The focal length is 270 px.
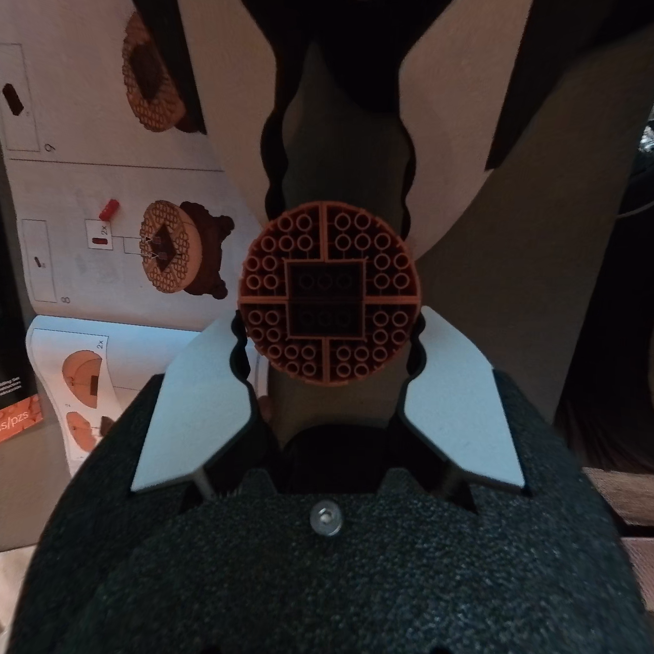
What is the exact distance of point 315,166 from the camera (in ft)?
0.518

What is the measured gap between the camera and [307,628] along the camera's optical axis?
0.126 feet

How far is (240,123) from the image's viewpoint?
0.292 ft

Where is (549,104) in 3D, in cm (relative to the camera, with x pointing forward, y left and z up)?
(14.0, -11.4, 11.3)

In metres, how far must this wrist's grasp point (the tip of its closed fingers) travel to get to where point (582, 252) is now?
0.148

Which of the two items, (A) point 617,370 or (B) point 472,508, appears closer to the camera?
(B) point 472,508

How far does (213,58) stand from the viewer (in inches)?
3.00

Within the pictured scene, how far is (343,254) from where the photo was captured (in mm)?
118

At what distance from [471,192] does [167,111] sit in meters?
0.175

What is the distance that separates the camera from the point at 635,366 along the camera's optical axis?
7.98 inches

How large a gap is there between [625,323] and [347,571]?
0.268 meters

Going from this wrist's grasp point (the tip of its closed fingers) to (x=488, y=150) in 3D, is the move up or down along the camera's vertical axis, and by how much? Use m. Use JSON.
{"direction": "up", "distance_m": 0.042}

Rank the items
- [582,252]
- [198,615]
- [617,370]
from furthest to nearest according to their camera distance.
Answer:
[617,370] → [582,252] → [198,615]

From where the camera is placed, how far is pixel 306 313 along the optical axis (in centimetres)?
12.4

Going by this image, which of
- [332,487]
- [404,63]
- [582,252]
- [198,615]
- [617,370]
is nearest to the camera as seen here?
[198,615]

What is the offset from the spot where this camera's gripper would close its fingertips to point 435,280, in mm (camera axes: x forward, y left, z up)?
(23, -66, 20)

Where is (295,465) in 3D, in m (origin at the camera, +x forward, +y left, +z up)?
(0.198, 0.023, -0.100)

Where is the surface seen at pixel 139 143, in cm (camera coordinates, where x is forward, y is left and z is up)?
(16.4, 11.2, 11.0)

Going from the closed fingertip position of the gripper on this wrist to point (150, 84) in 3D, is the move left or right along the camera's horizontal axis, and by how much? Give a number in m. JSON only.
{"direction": "left", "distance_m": 0.101}

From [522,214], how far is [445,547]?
0.563 feet

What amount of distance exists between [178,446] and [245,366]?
43 millimetres

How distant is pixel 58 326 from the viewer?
195 millimetres

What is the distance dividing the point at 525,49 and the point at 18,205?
0.275 m

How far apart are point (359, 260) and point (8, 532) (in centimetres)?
41.7

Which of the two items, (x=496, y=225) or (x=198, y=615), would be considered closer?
(x=198, y=615)

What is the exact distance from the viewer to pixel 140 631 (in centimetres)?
3.8

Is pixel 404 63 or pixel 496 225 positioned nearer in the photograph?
pixel 404 63
